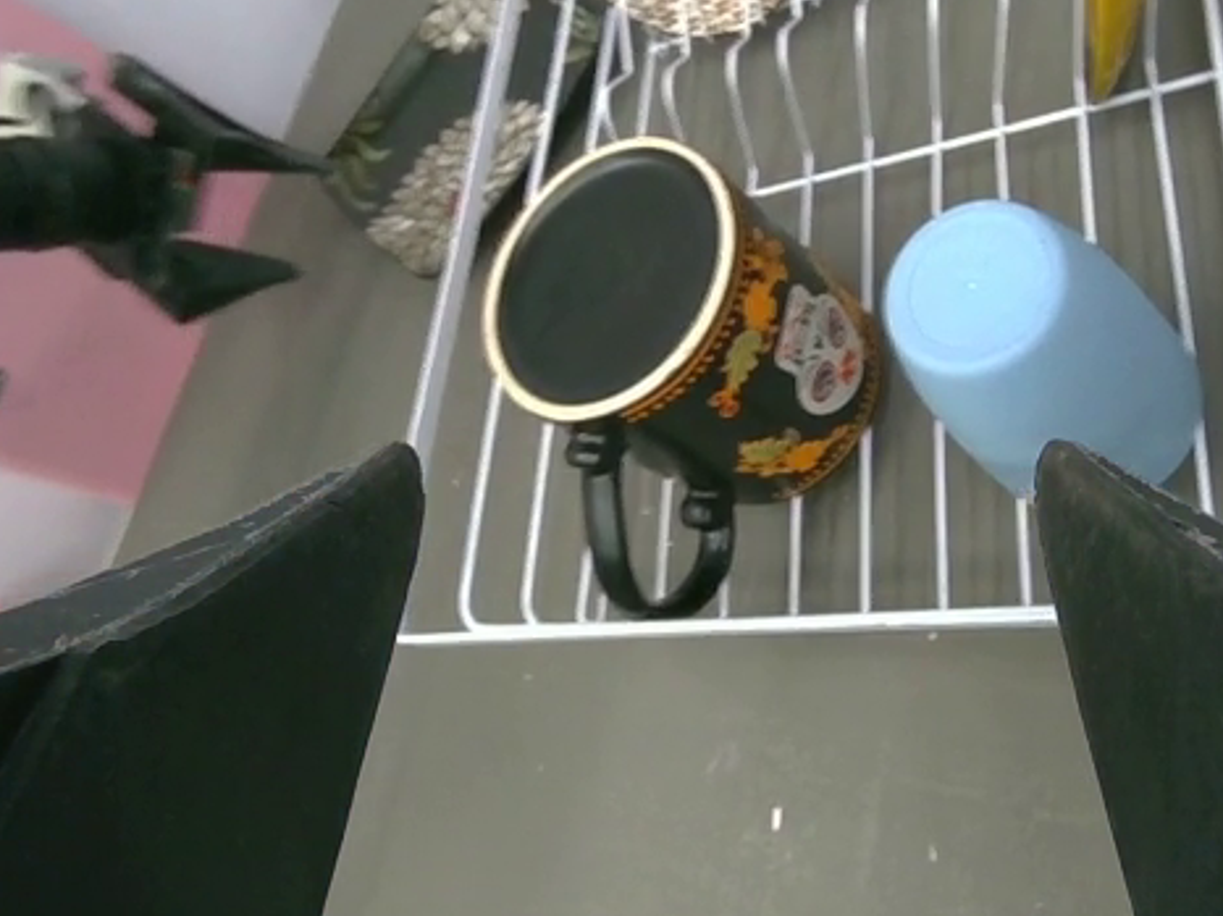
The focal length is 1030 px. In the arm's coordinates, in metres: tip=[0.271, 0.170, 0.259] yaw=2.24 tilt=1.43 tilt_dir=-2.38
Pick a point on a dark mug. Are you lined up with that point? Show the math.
Dark mug: pixel (662, 326)
Spot straight below the gripper: (1130, 713)
Gap right in the picture ≈ -0.091 m
Gap up in the picture ≈ 0.101 m
Picture right, in the arm's axes = (cos(yaw), sin(yaw)) = (cos(2.24), sin(2.24)) = (-0.620, 0.784)
Picture up, in the arm's axes = (-sin(yaw), cos(yaw)) = (-0.784, -0.620)
Move = gap right · picture right + gap up · picture up = -0.091 · (-0.620, 0.784) + 0.101 · (-0.784, -0.620) = (-0.023, -0.134) m
Goal = tip + move = (0.271, 0.170) + (-0.023, -0.134) = (0.248, 0.036) m
Distance to move = √((-0.023)² + (-0.134)²) = 0.136 m
Lined up (within 0.02 m)? 0.136 ≥ 0.02, so no
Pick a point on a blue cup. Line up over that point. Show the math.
Blue cup: pixel (1030, 342)
Spot straight below the gripper: (1130, 713)
Gap right in the picture ≈ 0.018 m, after correcting for the viewing angle (in raw pixels, the point is left of the landing spot)
Gap up in the picture ≈ 0.069 m
Picture right, in the arm's axes = (cos(yaw), sin(yaw)) = (cos(2.24), sin(2.24)) = (-0.620, 0.784)
Picture up, in the arm's axes = (-sin(yaw), cos(yaw)) = (-0.784, -0.620)
Move = gap right · picture right + gap up · picture up = 0.018 · (-0.620, 0.784) + 0.069 · (-0.784, -0.620) = (-0.065, -0.029) m
Goal = tip + move = (0.271, 0.170) + (-0.065, -0.029) = (0.206, 0.141) m
Distance to move = √((-0.065)² + (-0.029)²) = 0.071 m
Lined up to begin with (within 0.02 m)? 0.071 ≥ 0.02, so no
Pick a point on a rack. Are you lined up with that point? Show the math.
Rack: pixel (914, 90)
Spot straight below the gripper: (1130, 713)
Gap right in the picture ≈ -0.045 m
Gap up in the picture ≈ 0.273 m
Picture right, in the arm's axes = (cos(yaw), sin(yaw)) = (cos(2.24), sin(2.24)) = (-0.620, 0.784)
Picture up, in the arm's axes = (-sin(yaw), cos(yaw)) = (-0.784, -0.620)
Move = gap right · picture right + gap up · picture up = -0.045 · (-0.620, 0.784) + 0.273 · (-0.784, -0.620) = (-0.186, -0.205) m
Goal = tip + move = (0.271, 0.170) + (-0.186, -0.205) = (0.085, -0.035) m
Distance to move = √((-0.186)² + (-0.205)²) = 0.277 m
Lined up (within 0.02 m)? 0.277 ≥ 0.02, so no
